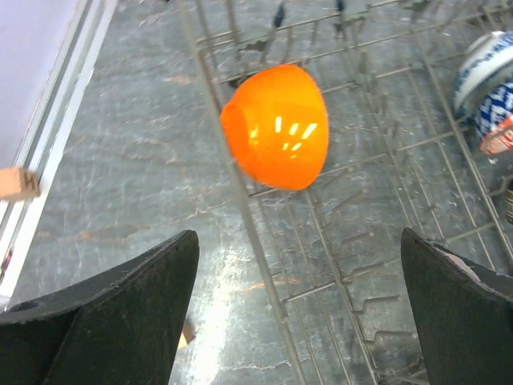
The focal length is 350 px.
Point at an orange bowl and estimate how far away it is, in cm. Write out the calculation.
Pixel: (274, 117)
Edge pixels: (259, 73), (298, 189)
Size in the image = √((298 − 259)² + (189 − 73)²) = 122 px
Real size ≈ 10.6 cm
Distance = focal length × real size ÷ size in the image = 350 × 10.6 ÷ 122 = 30.4 cm
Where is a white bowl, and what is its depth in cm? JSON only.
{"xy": [496, 52], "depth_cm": 32.6}
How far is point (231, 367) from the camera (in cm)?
36.1
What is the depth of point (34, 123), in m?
0.418
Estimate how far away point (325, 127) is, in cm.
28.9
